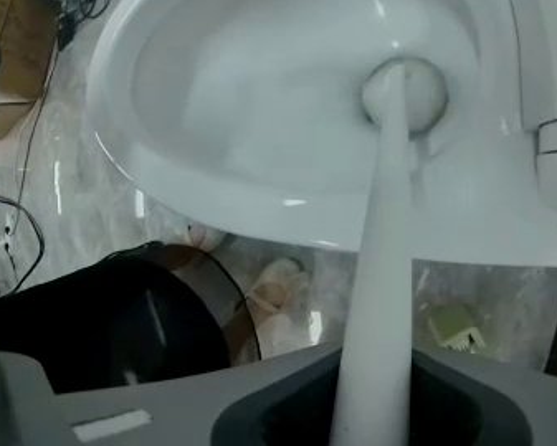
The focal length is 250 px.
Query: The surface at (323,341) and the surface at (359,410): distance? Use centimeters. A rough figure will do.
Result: Estimated: 61 centimeters.
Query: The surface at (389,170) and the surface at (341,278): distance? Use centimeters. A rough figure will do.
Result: Estimated: 49 centimeters.
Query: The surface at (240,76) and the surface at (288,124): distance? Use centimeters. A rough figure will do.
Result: Estimated: 10 centimeters.
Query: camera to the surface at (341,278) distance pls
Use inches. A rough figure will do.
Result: It's about 23 inches away.
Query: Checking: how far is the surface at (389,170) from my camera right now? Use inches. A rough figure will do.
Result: Around 5 inches.
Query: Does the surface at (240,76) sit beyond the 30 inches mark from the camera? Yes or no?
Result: no
